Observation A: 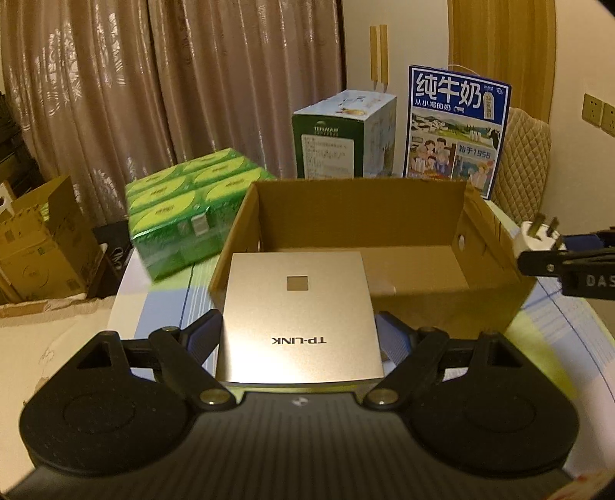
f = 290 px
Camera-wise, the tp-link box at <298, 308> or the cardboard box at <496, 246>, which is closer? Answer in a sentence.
Between the cardboard box at <496, 246> and the tp-link box at <298, 308>, the nearer to the camera turns out to be the tp-link box.
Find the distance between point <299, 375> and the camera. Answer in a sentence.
The distance from the camera to point <299, 375> comes out to 12.7 centimeters.
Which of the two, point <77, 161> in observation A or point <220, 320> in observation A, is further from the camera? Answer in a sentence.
Ranking point <77, 161> in observation A and point <220, 320> in observation A by depth, the farther comes out as point <77, 161> in observation A.
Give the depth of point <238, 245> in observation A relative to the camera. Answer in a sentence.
The z-distance from the camera to point <238, 245> in observation A is 32.0 centimeters.
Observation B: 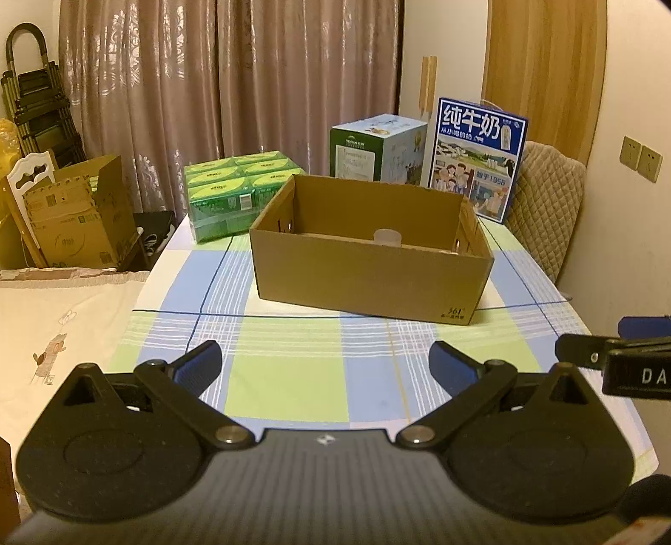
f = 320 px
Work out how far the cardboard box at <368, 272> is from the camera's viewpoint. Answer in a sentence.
Measured from the camera, the cardboard box at <368, 272> is 42.6 centimeters away.
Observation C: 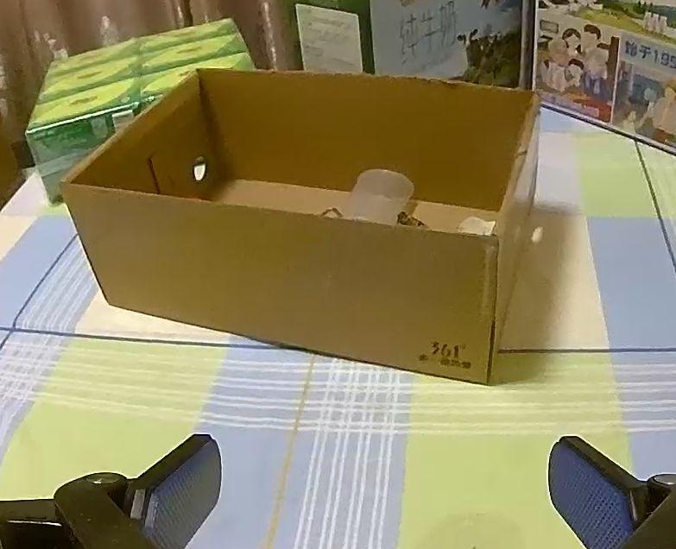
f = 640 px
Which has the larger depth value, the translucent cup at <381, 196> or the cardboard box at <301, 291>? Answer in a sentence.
Depth comparison of the translucent cup at <381, 196> and the cardboard box at <301, 291>: the farther is the translucent cup.
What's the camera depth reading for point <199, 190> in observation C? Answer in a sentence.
The camera is separated from point <199, 190> in observation C by 65.8 centimeters.
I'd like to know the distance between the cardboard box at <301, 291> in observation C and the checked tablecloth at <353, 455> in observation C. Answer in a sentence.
distance from the cardboard box at <301, 291> in observation C to the checked tablecloth at <353, 455> in observation C is roughly 11.6 centimeters
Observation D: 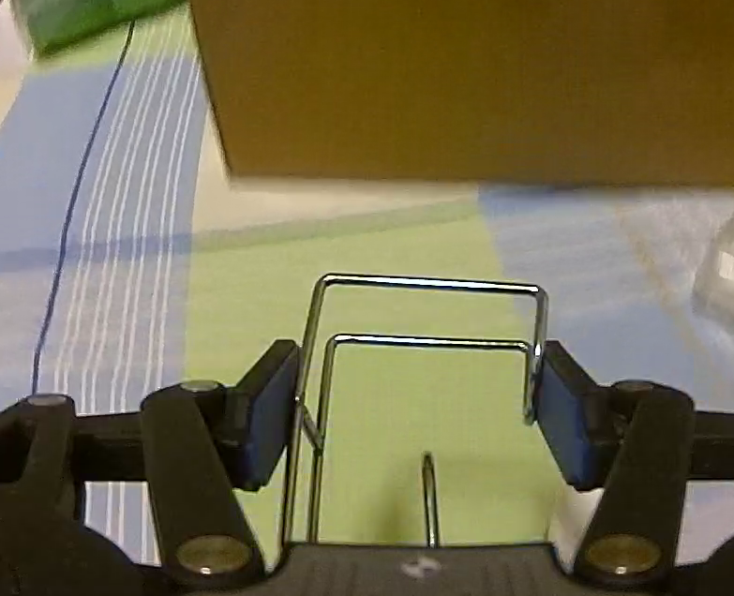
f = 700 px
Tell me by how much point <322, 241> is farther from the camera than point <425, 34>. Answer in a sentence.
Behind point <425, 34>, at a greater camera distance, sits point <322, 241>, by 6.0 centimeters.
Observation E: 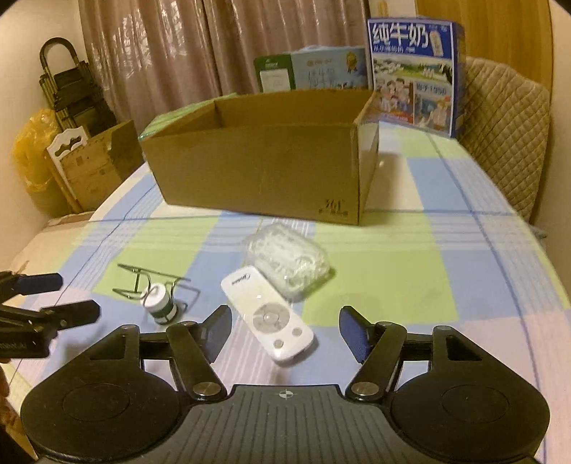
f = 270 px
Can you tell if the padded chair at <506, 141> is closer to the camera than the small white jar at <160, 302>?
No.
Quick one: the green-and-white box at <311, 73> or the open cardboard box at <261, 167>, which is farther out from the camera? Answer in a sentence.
When the open cardboard box at <261, 167> and the green-and-white box at <311, 73> are compared by camera distance, the farther is the green-and-white box.
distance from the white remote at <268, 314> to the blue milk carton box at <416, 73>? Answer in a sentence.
The actual distance between the white remote at <268, 314> and the blue milk carton box at <416, 73> is close to 59.3 centimeters.
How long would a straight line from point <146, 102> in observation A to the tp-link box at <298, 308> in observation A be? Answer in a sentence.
The actual distance between point <146, 102> in observation A and the tp-link box at <298, 308> in observation A is close to 145.1 centimeters.
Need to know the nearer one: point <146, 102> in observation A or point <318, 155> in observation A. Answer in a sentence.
When point <146, 102> in observation A and point <318, 155> in observation A are compared by distance to the camera, the closer is point <318, 155> in observation A.
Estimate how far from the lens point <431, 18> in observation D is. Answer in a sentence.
The range from the camera to point <431, 18> in observation D is 27.2 centimeters.
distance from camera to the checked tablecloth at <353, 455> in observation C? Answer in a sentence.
Along the camera's viewing axis, the checked tablecloth at <353, 455> in observation C is 40.7 centimeters out.
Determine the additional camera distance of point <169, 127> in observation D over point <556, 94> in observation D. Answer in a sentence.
Seen from the camera, point <169, 127> in observation D lies further off than point <556, 94> in observation D by about 10.2 centimeters.
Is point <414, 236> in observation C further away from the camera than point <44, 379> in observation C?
No.
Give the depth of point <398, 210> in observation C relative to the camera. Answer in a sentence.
In camera coordinates, point <398, 210> in observation C has a depth of 58.7 centimeters.
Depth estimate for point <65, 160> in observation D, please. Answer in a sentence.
The depth of point <65, 160> in observation D is 38.6 centimeters.
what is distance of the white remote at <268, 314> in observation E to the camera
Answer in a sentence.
The white remote at <268, 314> in observation E lies at roughly 22.5 centimeters from the camera.
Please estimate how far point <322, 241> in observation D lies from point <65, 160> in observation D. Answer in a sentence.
The distance separating point <322, 241> in observation D and point <65, 160> in observation D is roughly 17.4 centimeters.
